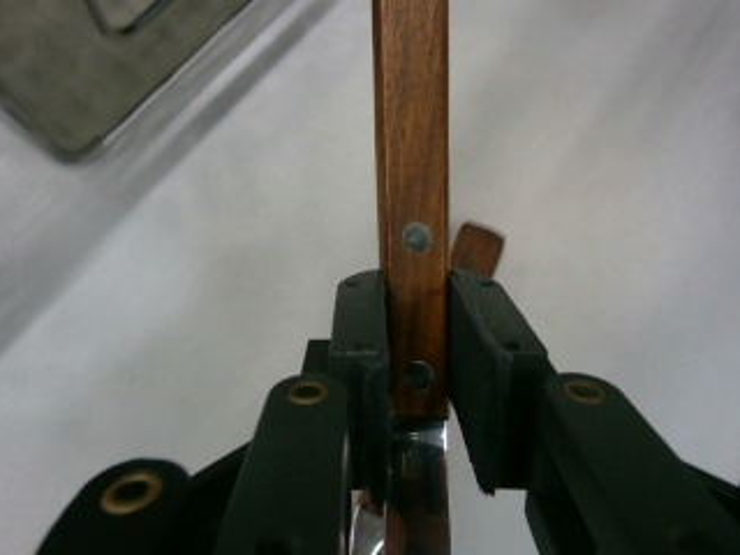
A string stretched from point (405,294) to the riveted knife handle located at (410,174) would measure 21 millimeters.
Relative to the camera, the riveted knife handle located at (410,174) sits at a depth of 86 millimeters.
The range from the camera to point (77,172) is 170 millimeters.
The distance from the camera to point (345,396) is 66 millimeters.
